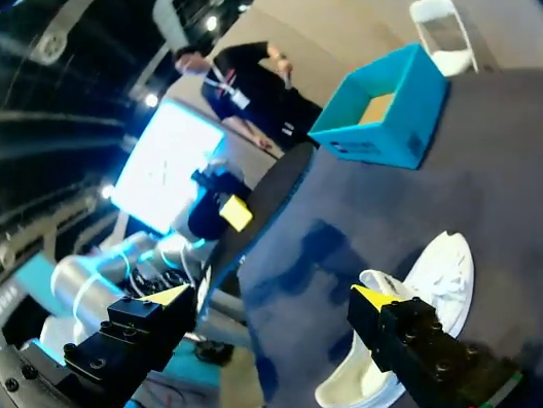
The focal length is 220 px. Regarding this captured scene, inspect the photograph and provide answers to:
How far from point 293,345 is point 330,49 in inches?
103.51

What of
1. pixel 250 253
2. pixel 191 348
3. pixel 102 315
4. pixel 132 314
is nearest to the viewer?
pixel 132 314

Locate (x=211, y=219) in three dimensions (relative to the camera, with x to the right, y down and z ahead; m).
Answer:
(-0.090, 0.024, 0.316)

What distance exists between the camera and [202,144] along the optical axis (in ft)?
5.679

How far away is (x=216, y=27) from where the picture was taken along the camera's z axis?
3317 millimetres

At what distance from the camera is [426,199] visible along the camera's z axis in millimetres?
337

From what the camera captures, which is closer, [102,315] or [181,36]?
[102,315]

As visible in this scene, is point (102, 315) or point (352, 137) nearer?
point (102, 315)

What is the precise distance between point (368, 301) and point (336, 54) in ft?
8.670

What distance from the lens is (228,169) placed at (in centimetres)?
33.9

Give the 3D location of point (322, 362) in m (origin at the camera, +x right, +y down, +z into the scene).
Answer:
(0.100, 0.309, 0.335)

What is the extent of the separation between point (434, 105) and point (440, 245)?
0.357m

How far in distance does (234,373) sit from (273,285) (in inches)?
73.05

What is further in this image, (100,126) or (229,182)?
(100,126)

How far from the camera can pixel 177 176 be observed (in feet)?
5.639

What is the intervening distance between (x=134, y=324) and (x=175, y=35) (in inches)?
211.54

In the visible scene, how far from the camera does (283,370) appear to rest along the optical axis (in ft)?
1.304

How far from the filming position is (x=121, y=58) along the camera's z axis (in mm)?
3109

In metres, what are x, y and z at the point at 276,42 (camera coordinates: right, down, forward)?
(0.049, -1.744, 1.874)

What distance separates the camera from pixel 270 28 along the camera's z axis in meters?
1.798

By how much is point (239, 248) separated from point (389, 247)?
0.309 meters

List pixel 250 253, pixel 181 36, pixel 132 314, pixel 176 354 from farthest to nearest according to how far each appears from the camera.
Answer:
1. pixel 181 36
2. pixel 176 354
3. pixel 250 253
4. pixel 132 314

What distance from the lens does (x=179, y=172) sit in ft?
5.638
